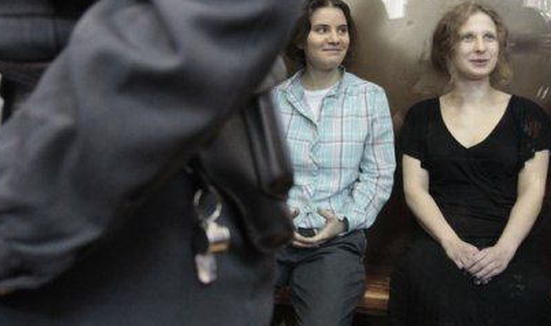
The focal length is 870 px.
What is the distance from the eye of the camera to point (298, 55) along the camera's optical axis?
7.83 feet

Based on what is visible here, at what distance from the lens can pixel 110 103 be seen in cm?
46

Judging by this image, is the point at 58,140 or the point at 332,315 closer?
the point at 58,140

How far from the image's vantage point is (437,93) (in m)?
2.34

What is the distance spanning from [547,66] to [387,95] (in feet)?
1.40

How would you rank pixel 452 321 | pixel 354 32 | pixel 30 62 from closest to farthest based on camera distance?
pixel 30 62, pixel 452 321, pixel 354 32

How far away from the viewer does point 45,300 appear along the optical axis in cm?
53

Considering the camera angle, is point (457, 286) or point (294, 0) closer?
point (294, 0)

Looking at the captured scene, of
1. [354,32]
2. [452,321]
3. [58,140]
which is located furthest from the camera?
[354,32]

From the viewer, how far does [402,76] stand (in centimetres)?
244

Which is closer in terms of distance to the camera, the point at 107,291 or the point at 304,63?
the point at 107,291

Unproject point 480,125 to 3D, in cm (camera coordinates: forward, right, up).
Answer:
(221, 52, 10)

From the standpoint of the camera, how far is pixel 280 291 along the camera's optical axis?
2.17 m

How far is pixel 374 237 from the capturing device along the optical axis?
2274 mm

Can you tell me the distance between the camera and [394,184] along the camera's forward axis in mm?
2292

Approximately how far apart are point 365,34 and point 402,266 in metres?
0.68

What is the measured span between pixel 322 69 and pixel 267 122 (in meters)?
1.84

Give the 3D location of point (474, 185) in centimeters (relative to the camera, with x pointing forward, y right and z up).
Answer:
(217, 49, -6)

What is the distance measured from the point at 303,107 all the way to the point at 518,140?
1.85 ft

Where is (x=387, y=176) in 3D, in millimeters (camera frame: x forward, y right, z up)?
(2296, 293, -34)

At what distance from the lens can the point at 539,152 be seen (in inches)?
85.3

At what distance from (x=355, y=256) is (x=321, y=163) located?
26 cm

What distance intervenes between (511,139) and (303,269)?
611 mm
